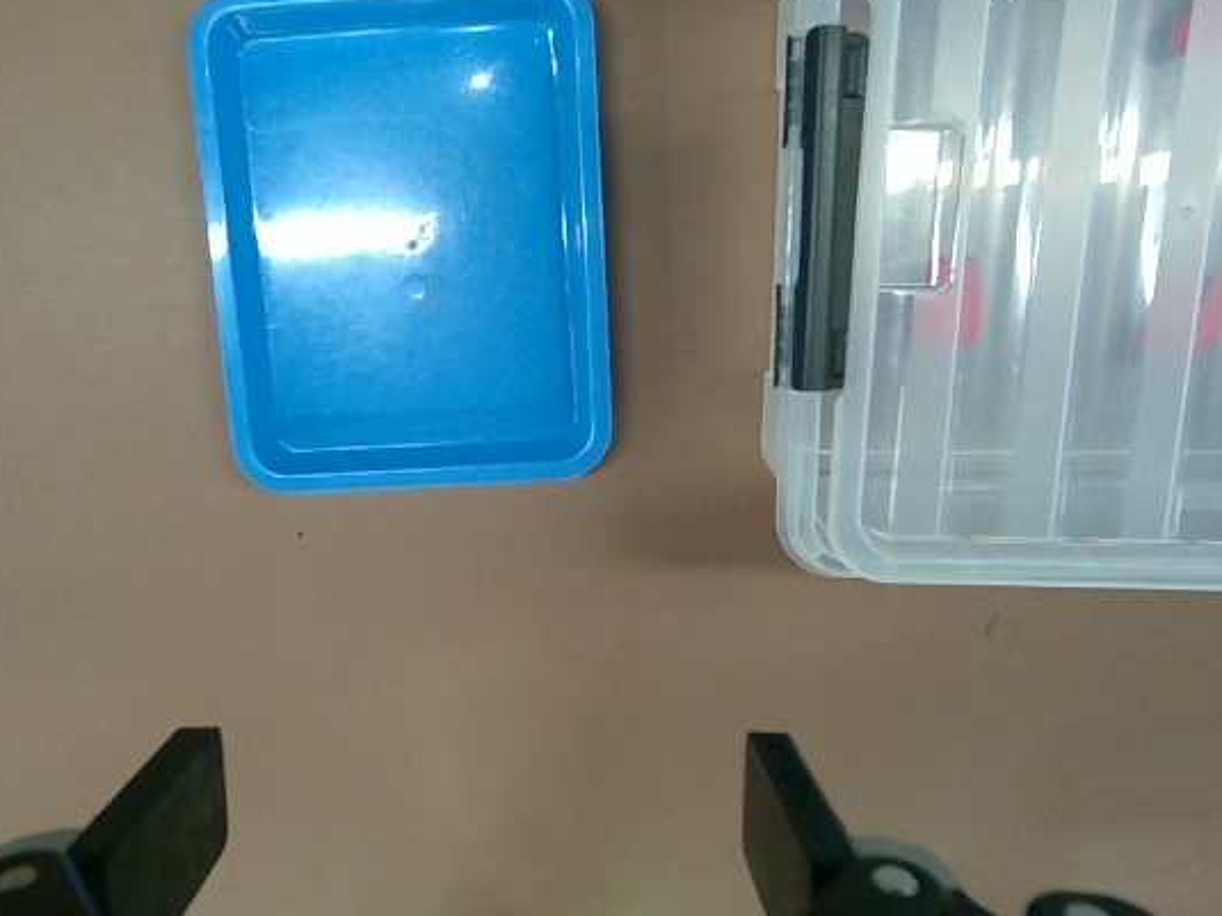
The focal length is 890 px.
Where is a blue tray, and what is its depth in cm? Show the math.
Location: (398, 131)
Edges: (212, 246), (601, 219)
Apparent size = sqrt((601 - 212)^2 + (246 - 219)^2) = 390 px
Actual size ≈ 26.4 cm
Distance = focal length * actual size / apparent size = 890 * 26.4 / 390 = 60.2 cm
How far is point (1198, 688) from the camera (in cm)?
66.8
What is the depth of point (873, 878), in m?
0.10
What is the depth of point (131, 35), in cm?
59.9
